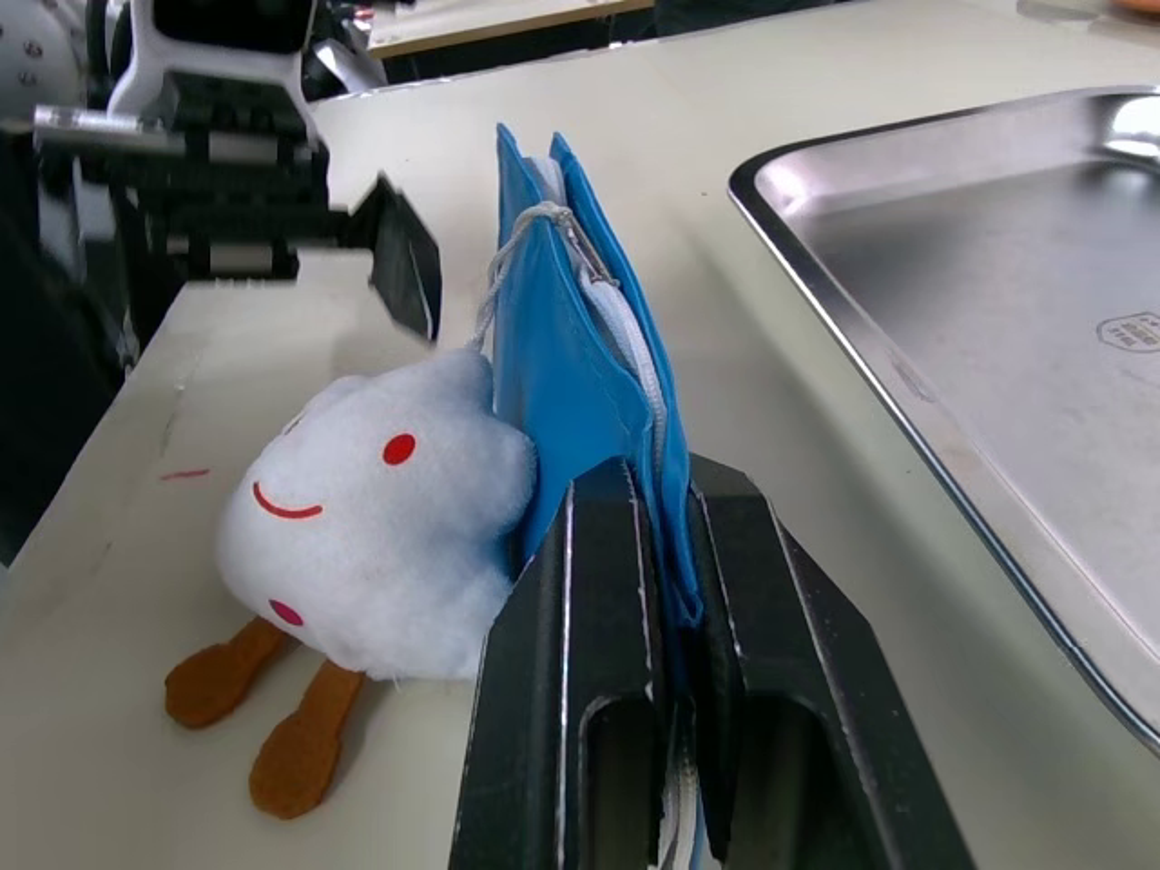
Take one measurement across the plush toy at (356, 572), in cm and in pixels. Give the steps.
Physical size ≈ 9.9 cm
Opposite edges: (195, 727), (509, 426)
Size in pixels = √((509 − 195)² + (727 − 426)²) = 435 px
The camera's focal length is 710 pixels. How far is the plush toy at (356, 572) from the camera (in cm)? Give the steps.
Distance = focal length × physical size / size in pixels = 710 × 9.9 / 435 = 16.2 cm
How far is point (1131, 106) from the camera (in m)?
0.31
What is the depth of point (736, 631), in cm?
6.2
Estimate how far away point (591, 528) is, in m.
0.07
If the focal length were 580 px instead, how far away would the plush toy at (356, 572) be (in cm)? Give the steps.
Distance = focal length × physical size / size in pixels = 580 × 9.9 / 435 = 13.2 cm
